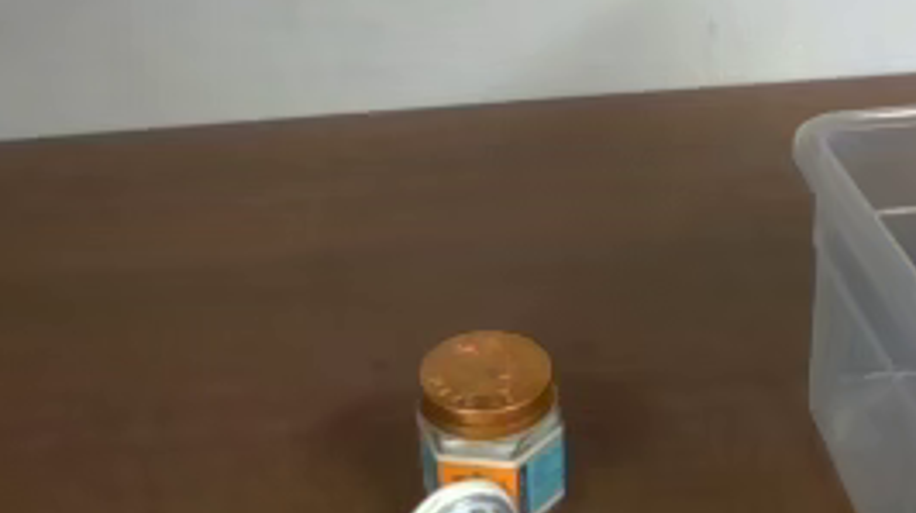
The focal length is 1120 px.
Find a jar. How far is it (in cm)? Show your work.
Pixel: (490, 414)
Endpoints: (421, 426), (563, 426)
Size in pixels = 563 - 421 = 142 px
True size: about 4.1 cm
Distance from the camera = focal length * true size / size in pixels = 1120 * 4.1 / 142 = 32.3 cm
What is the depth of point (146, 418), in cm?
40.0
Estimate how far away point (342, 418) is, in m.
0.39
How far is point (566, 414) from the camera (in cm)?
38.7
